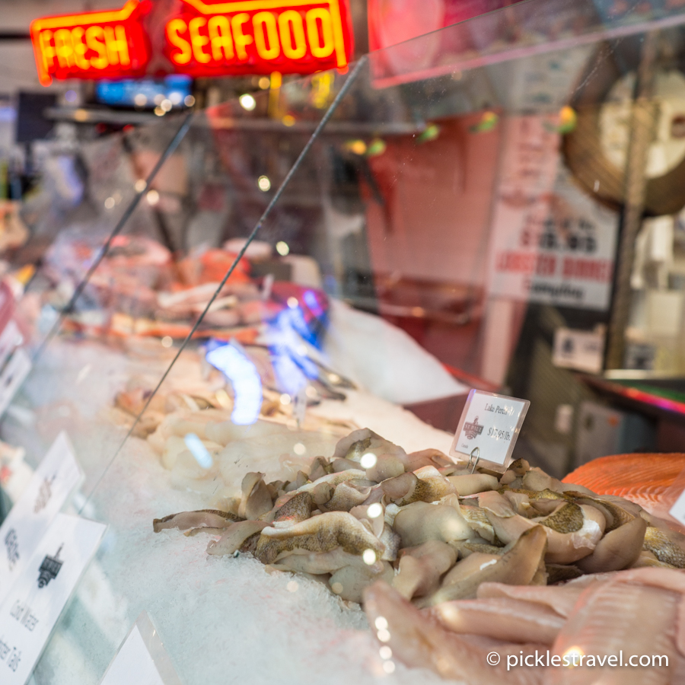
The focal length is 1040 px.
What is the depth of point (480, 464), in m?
1.279
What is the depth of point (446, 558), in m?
1.098
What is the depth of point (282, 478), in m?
1.350
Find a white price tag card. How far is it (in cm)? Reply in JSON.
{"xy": [489, 427], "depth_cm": 126.5}
